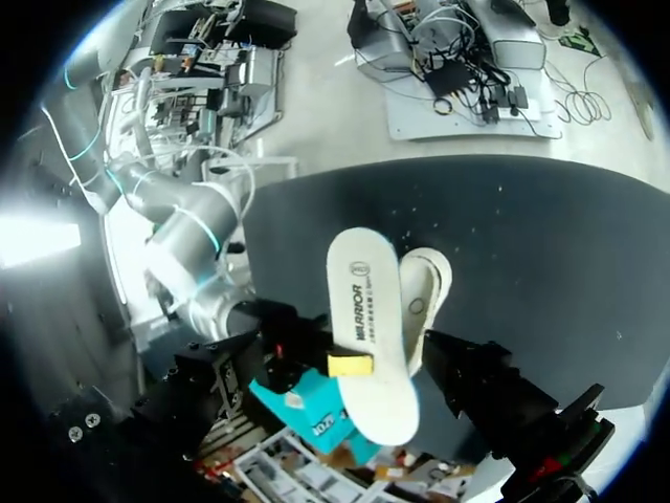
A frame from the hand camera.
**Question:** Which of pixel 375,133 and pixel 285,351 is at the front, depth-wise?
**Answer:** Pixel 285,351

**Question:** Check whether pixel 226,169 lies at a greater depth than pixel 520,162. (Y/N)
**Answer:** Y

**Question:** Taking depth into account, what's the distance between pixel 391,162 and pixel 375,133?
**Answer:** 0.915 m

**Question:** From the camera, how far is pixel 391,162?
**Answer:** 0.297 m

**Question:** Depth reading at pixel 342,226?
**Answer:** 0.389 m

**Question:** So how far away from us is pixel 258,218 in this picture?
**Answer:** 0.585 m

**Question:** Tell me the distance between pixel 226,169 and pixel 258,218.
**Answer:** 0.848 m

